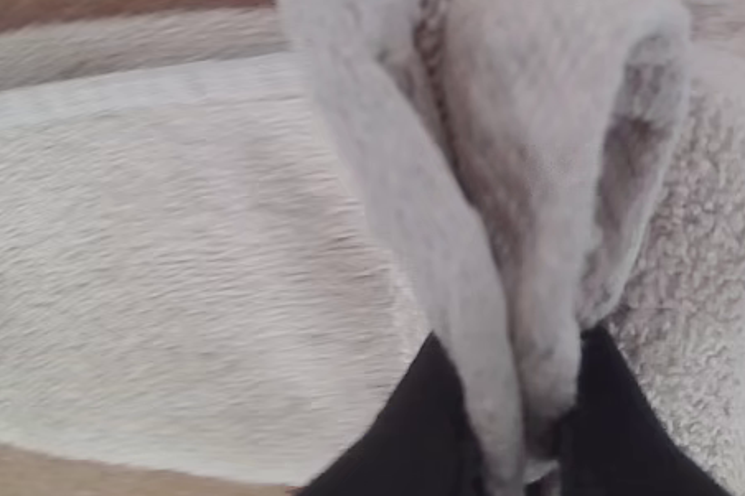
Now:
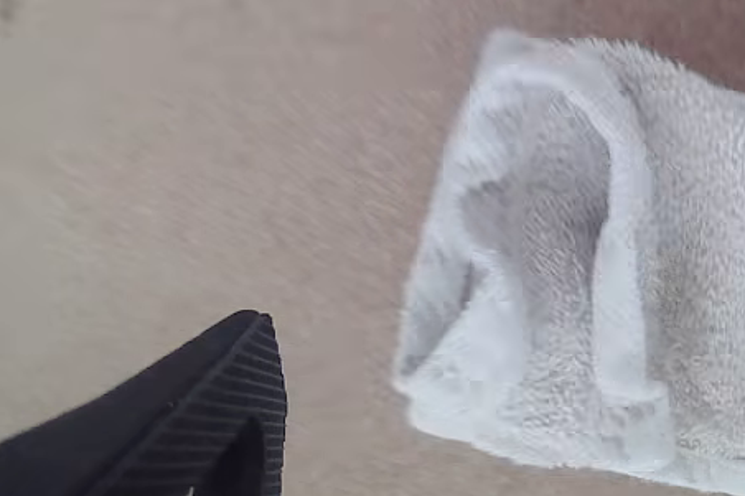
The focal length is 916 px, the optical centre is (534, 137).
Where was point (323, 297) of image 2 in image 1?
out of view
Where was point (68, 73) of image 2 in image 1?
out of view
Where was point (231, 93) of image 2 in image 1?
out of view
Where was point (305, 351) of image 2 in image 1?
out of view
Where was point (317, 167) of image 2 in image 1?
out of view
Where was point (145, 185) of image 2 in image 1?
out of view
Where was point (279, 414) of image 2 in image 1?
on the gripper
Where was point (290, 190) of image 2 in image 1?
out of view
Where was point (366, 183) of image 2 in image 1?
out of view
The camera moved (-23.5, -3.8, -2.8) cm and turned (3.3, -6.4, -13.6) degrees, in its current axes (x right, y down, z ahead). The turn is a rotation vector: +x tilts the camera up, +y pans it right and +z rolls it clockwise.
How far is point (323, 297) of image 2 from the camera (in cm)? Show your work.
In image 1: out of view, so can't triangulate
Depth ≈ 25.1 cm
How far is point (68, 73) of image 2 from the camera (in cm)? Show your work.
In image 1: out of view, so can't triangulate
Depth ≈ 25.9 cm
